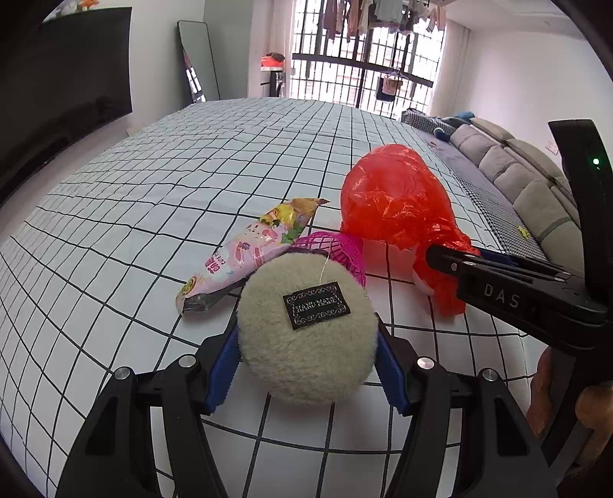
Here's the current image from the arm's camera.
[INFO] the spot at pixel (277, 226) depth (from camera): 6.6 in.
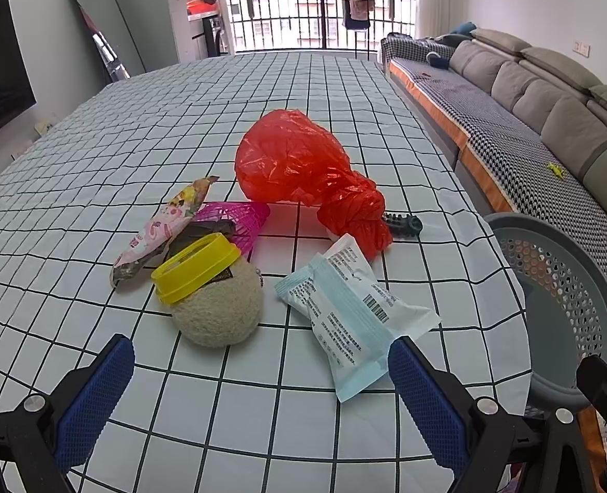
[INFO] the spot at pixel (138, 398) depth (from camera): 7.0 in.
